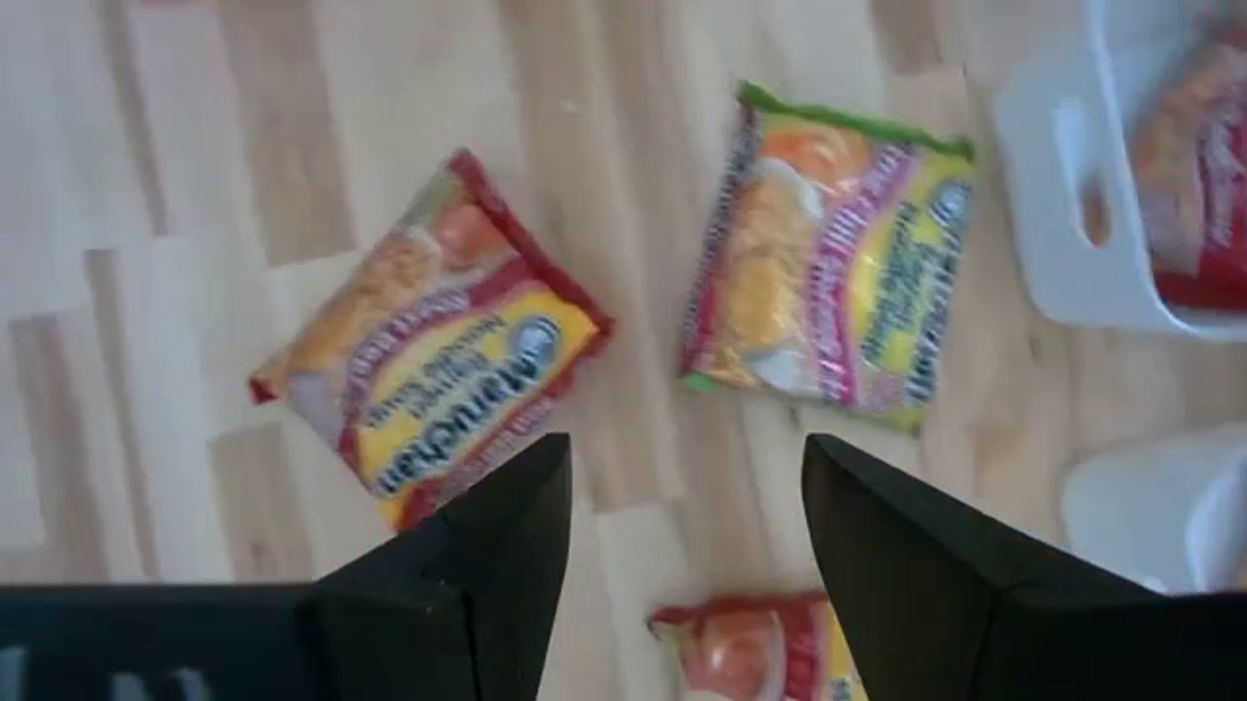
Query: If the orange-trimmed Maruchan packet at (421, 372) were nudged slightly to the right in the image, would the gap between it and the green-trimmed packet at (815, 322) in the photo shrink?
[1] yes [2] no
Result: 1
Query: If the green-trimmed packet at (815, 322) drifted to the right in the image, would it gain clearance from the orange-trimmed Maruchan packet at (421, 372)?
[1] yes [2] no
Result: 1
